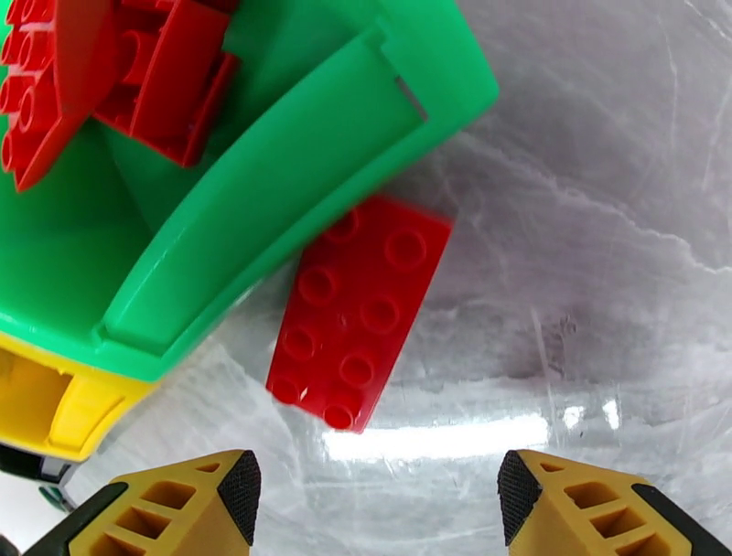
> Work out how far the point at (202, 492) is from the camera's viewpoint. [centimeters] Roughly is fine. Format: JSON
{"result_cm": 6}
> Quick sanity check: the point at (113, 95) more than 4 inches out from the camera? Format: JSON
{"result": false}
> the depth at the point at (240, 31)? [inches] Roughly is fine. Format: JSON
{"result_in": 4}
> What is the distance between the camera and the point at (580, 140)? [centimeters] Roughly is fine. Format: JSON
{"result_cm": 9}
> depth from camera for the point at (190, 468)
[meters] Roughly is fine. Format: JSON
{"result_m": 0.07}
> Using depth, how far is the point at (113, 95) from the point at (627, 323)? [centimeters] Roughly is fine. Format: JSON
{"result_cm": 15}
